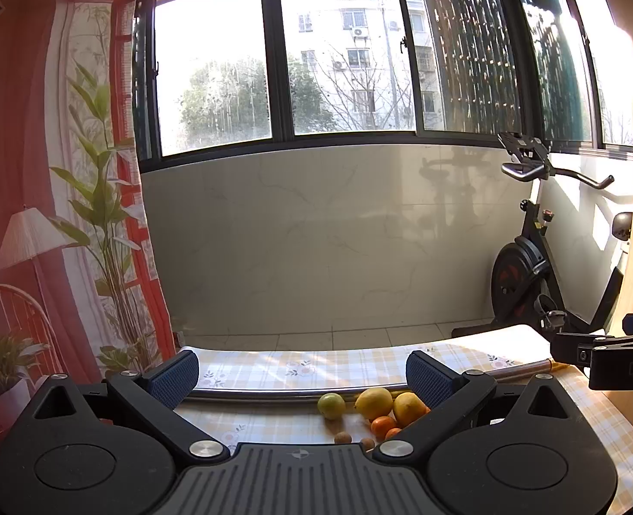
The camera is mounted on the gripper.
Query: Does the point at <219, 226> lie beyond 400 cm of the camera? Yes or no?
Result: no
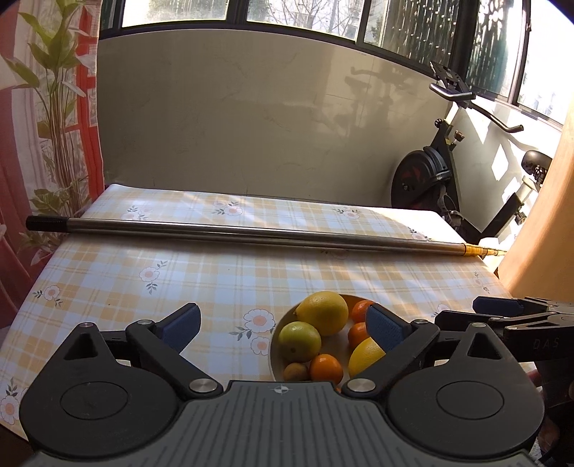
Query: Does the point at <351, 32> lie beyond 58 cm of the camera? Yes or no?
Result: yes
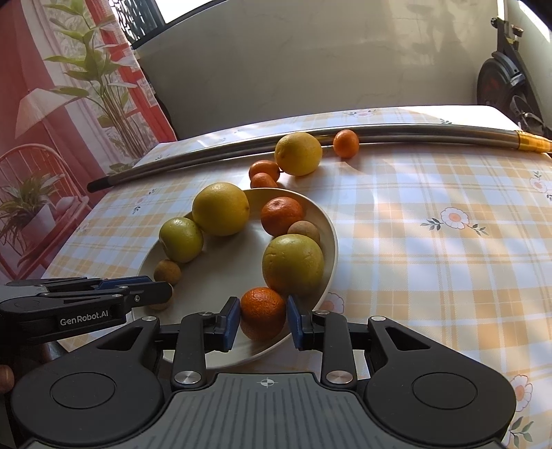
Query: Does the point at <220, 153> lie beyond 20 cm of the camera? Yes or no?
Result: yes
